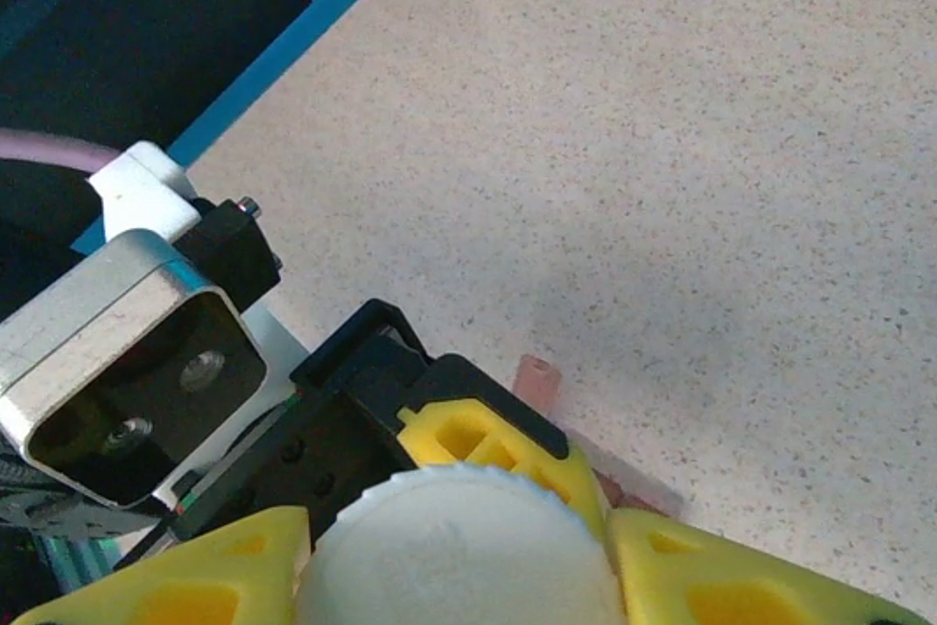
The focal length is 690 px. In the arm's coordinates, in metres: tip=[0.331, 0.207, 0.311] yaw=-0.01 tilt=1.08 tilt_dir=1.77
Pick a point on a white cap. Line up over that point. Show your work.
White cap: pixel (458, 589)
Going straight down, the gripper lands at: (461, 548)
Error right in the picture ≈ 0.005 m
Error up in the picture ≈ -0.008 m
Picture right, in the arm's axes = (cos(yaw), sin(yaw)) = (cos(-0.01), sin(-0.01)) = (1.000, -0.010)
Picture up, in the arm's axes = (-sin(yaw), cos(yaw)) = (0.010, 1.000)
Move = error right · picture right + error up · picture up = 0.005 · (1.000, -0.010) + (-0.008) · (0.010, 1.000) = (0.005, -0.008) m
Goal = tip + move = (0.331, 0.207) + (0.005, -0.008) = (0.336, 0.199) m
Length of the move = √(0.005² + (-0.008)²) = 0.009 m
Already lined up (within 0.02 m)? 0.009 < 0.02, so yes
